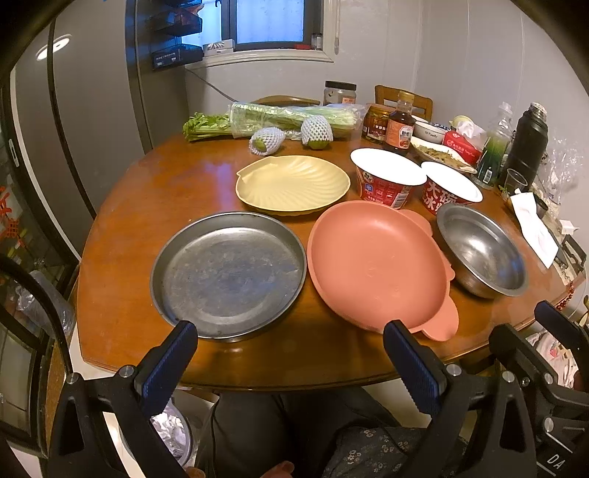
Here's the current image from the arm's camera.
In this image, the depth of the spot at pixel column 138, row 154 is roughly 70.8cm.
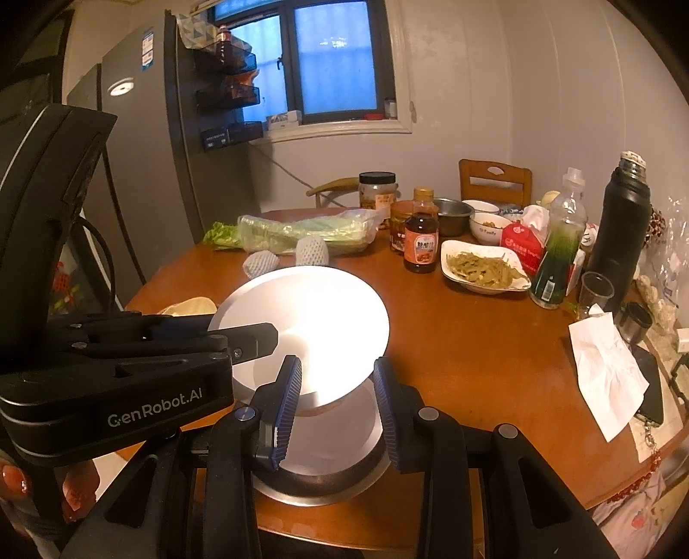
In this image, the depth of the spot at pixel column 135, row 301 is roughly 45.7cm.
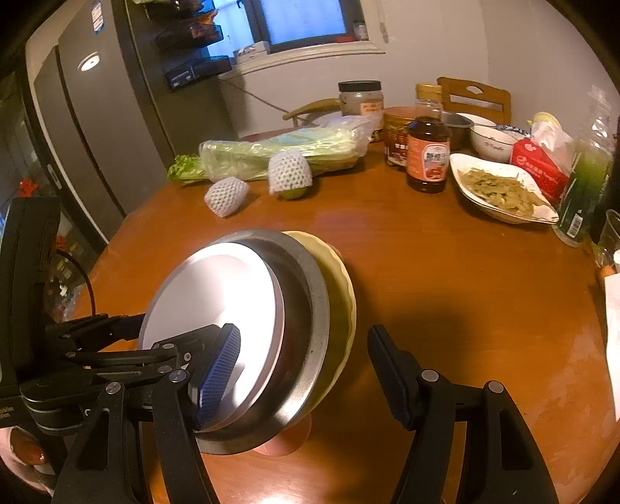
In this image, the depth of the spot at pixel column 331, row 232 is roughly 27.2cm.
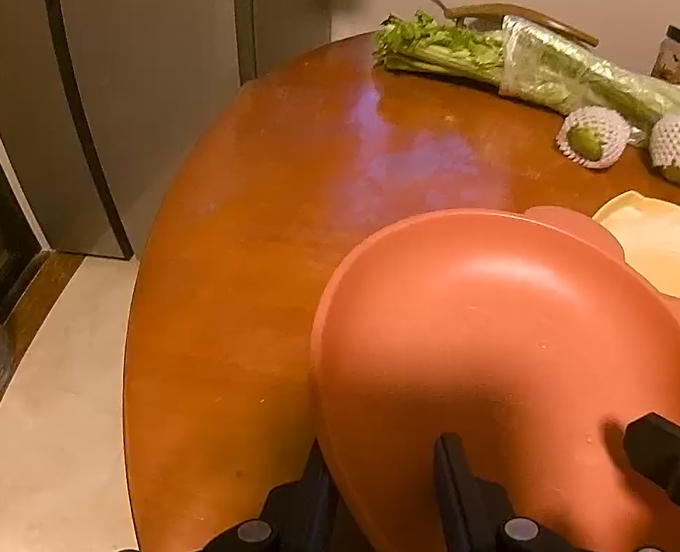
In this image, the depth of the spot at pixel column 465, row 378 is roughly 14.2cm.
